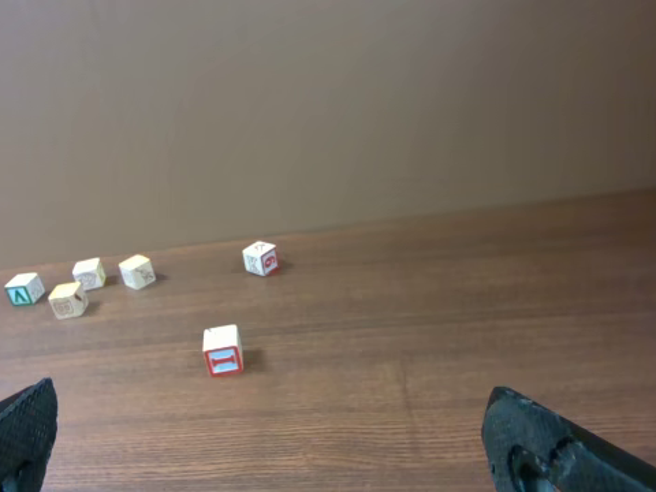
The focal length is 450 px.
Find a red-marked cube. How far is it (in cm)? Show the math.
Position in the image: (222, 342)
Edges: (218, 326), (227, 375)
Size in pixels = √((227 - 218)² + (375 - 326)²) = 50 px
Real size ≈ 4.2 cm
Distance = focal length × real size / size in pixels = 450 × 4.2 / 50 = 37.8 cm
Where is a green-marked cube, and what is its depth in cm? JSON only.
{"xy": [23, 289], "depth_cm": 55.1}
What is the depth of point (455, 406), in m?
0.319
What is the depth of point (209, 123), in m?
0.578
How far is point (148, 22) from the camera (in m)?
0.528
